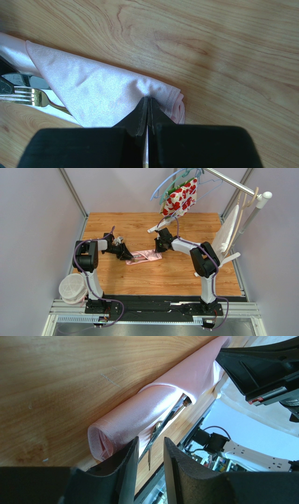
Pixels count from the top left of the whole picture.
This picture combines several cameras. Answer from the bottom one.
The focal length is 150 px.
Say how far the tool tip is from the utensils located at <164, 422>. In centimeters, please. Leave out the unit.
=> 2.9
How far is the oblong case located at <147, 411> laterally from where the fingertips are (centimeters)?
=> left by 0.2
